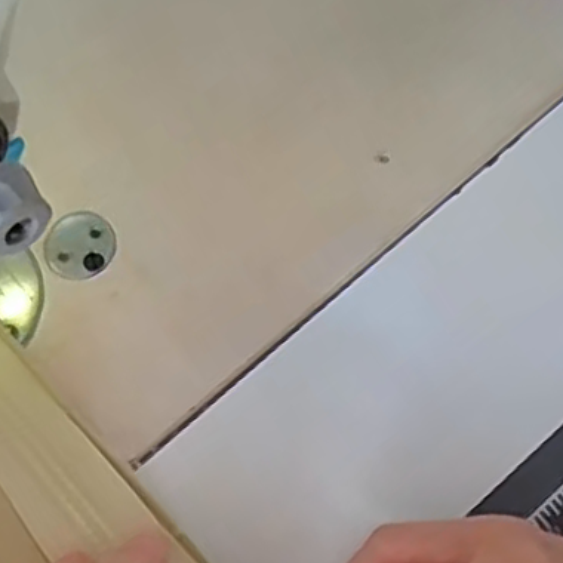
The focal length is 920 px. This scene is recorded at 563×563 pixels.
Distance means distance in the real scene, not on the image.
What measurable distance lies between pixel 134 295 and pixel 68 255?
2.8 cm

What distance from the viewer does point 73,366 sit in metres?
0.307

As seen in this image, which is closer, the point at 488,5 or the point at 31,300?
the point at 31,300

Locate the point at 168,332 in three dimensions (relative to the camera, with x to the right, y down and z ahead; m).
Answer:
(-0.038, 0.017, 0.312)

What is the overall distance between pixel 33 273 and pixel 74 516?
0.088 m

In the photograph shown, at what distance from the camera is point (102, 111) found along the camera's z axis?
336mm

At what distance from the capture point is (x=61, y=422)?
297 mm

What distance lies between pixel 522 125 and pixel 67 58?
0.539 feet

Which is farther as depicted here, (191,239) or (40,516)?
(191,239)

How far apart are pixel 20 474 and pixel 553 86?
0.745ft

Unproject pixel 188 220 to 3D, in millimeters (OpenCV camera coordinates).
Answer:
(-32, -21, 326)

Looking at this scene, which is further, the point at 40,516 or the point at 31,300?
the point at 31,300

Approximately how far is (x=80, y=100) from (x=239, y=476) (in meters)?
0.146

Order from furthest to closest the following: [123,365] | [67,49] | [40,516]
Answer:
[67,49] > [123,365] > [40,516]

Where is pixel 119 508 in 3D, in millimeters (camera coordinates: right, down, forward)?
(-50, 71, 282)

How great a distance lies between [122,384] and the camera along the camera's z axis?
0.305m

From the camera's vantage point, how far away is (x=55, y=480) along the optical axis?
28.5cm

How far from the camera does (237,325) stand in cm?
31.2

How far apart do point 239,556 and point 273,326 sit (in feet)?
0.253

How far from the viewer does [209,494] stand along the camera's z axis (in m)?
0.294

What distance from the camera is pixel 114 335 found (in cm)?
31.2

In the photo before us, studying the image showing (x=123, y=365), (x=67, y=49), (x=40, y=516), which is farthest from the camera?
(x=67, y=49)

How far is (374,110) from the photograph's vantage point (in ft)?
1.101
